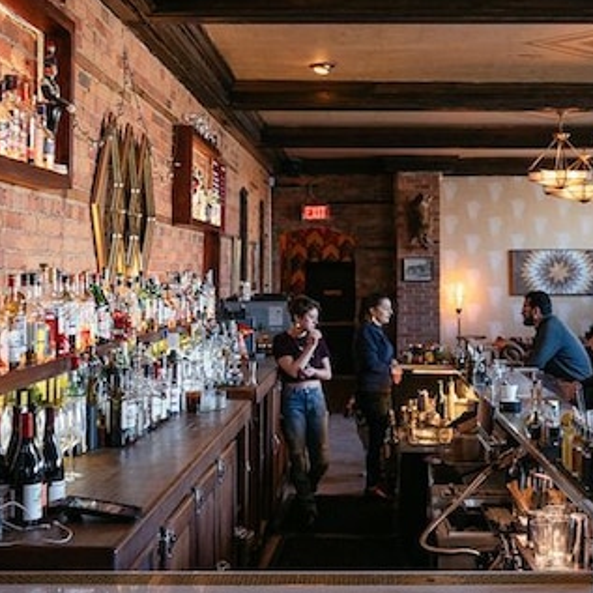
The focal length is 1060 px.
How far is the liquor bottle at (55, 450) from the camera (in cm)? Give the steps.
Opposite edges: (48, 407), (57, 503)
Real size ≈ 30.4 cm
Size in the image = √((57 - 48)² + (503 - 407)²) = 96 px
Depth = focal length × real size / size in the image = 1060 × 30.4 / 96 = 335.7 cm
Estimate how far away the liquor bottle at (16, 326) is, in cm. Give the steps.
Opposite edges: (17, 274), (16, 366)
Real size ≈ 31.3 cm
Size in the image = √((17 - 16)² + (366 - 274)²) = 92 px
Depth = focal length × real size / size in the image = 1060 × 31.3 / 92 = 360.6 cm
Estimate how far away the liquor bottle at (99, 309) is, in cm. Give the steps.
Opposite edges: (95, 276), (108, 339)
Real size ≈ 29.1 cm
Size in the image = √((108 - 95)² + (339 - 276)²) = 64 px
Depth = focal length × real size / size in the image = 1060 × 29.1 / 64 = 482.0 cm
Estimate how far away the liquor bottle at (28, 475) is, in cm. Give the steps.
Opposite edges: (28, 411), (28, 524)
Real size ≈ 34.4 cm
Size in the image = 524 - 411 = 113 px
Depth = focal length × real size / size in the image = 1060 × 34.4 / 113 = 322.7 cm
